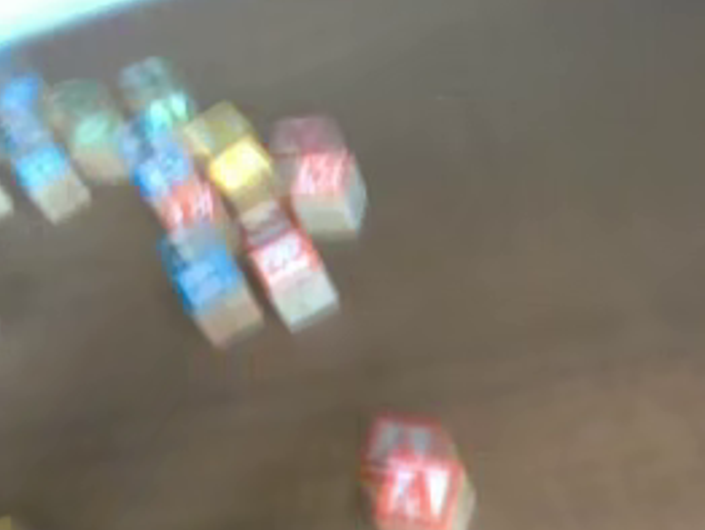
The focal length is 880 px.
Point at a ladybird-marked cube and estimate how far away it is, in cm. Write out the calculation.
Position in the image: (418, 485)
Opposite edges: (363, 473), (475, 501)
Apparent size = √((475 − 363)² + (501 − 473)²) = 115 px
Actual size ≈ 4.7 cm
Depth = focal length × actual size ÷ apparent size = 880 × 4.7 ÷ 115 = 36.0 cm
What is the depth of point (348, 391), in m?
0.413
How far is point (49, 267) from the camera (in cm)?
52.8
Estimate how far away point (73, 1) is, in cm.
67.9
